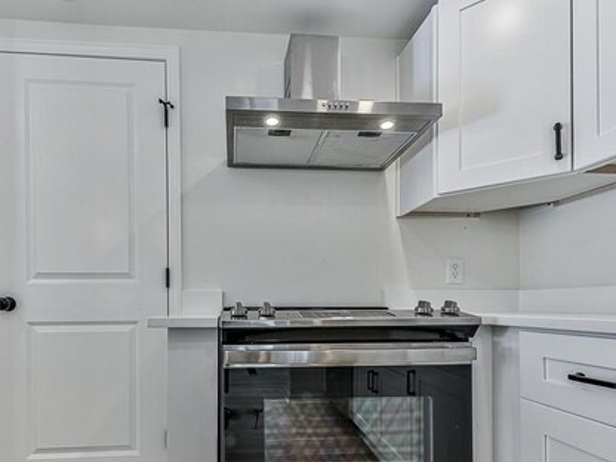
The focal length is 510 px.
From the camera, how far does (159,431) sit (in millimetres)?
2158

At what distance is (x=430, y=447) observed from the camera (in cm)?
144

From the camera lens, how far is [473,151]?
70.3 inches

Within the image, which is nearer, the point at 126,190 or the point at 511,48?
the point at 511,48

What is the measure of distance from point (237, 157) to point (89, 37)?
2.83 feet

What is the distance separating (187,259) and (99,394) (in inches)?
27.0

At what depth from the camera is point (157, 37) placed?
7.64ft

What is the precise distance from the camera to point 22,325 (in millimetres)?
2148

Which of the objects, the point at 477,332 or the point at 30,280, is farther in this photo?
the point at 30,280

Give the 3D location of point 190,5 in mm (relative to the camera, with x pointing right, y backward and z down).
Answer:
(-475, -2154, -907)

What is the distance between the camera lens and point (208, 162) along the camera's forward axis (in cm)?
228

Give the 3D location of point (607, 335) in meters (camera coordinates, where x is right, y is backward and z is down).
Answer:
(0.66, -1.10, 0.23)

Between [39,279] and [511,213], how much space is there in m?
2.11

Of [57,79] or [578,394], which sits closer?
[578,394]

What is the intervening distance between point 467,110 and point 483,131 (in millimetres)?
102

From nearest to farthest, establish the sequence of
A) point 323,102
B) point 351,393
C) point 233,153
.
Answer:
point 351,393
point 323,102
point 233,153

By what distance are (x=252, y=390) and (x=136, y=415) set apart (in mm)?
1034

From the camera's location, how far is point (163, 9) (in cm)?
219

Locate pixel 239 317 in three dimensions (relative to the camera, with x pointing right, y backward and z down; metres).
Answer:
(-0.20, -1.47, 0.25)

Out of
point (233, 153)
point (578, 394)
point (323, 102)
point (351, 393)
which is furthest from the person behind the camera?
point (233, 153)

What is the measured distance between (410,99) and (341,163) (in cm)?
38

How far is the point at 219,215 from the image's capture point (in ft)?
7.40

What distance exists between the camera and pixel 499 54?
1.75 metres
